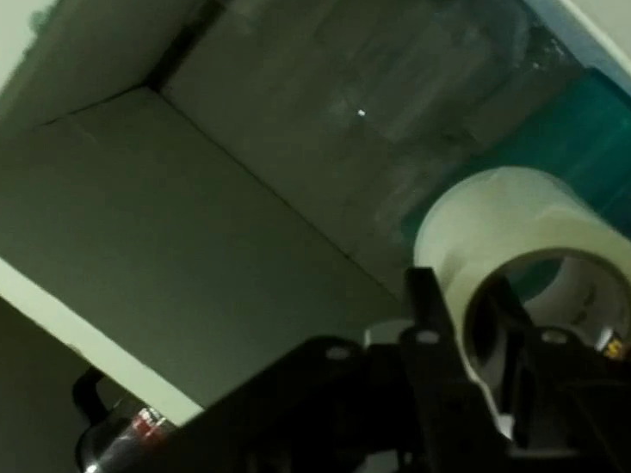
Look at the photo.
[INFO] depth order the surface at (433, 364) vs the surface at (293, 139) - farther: the surface at (293, 139)
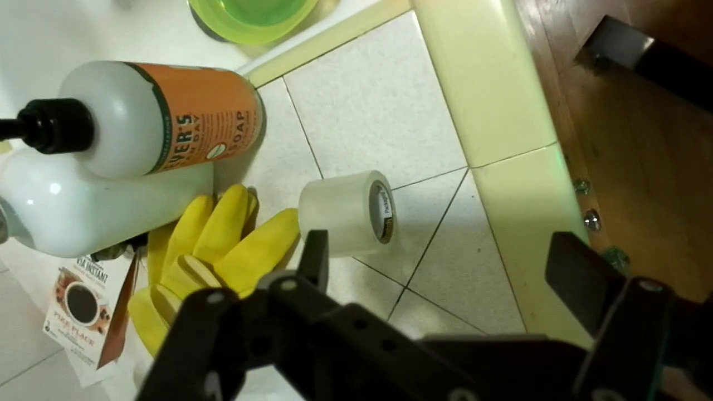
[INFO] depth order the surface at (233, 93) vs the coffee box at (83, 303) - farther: the coffee box at (83, 303)
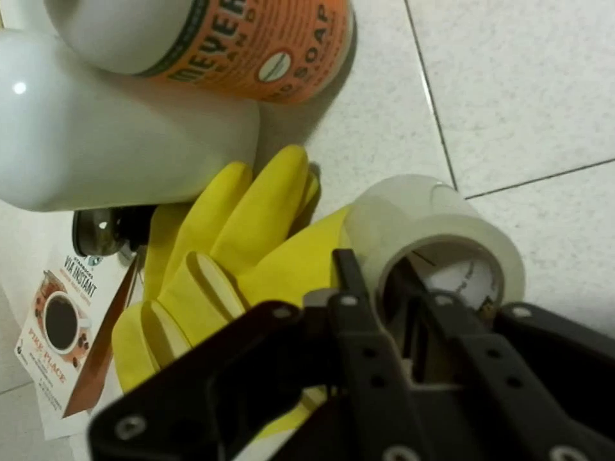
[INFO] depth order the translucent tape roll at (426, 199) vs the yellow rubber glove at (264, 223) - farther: the yellow rubber glove
